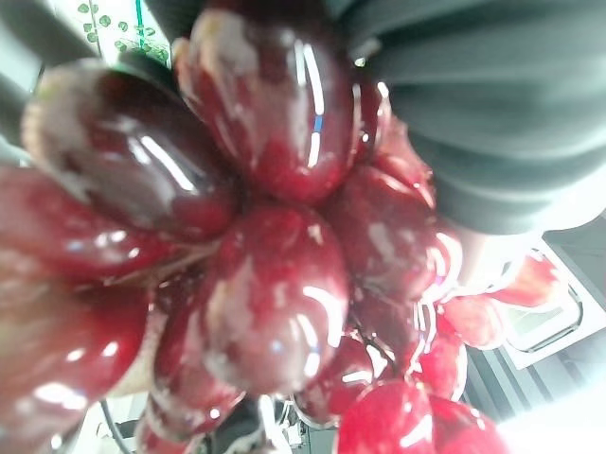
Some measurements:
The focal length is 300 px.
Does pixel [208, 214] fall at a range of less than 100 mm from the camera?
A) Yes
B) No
A
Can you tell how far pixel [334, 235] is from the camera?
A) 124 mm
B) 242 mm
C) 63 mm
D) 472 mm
C
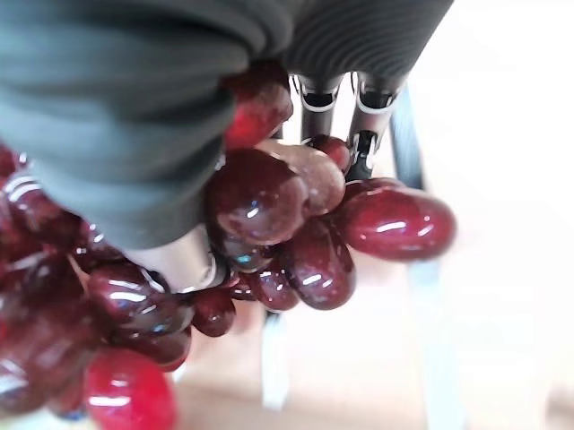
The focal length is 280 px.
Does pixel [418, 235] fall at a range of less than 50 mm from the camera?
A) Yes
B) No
B
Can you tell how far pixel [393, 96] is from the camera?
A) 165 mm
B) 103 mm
B
